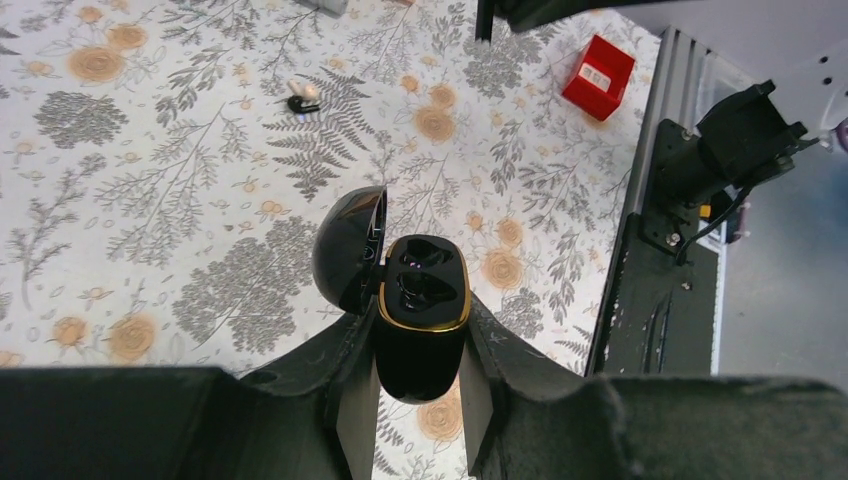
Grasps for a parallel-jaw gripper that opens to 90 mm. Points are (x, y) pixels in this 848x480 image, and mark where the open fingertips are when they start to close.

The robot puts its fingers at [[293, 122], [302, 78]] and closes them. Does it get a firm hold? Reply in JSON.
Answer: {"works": true}

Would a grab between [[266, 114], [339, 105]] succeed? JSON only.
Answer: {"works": false, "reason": "slips"}

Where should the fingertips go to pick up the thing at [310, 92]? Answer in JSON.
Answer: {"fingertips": [[263, 106], [335, 96]]}

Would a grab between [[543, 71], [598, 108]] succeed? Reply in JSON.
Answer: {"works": false, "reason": "finger_hits_object"}

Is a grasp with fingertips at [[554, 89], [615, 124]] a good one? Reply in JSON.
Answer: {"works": false, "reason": "off_balance"}

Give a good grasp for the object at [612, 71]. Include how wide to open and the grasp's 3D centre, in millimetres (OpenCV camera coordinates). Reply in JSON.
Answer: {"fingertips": [[567, 65], [624, 103]], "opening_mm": 88, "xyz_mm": [219, -207, 552]}

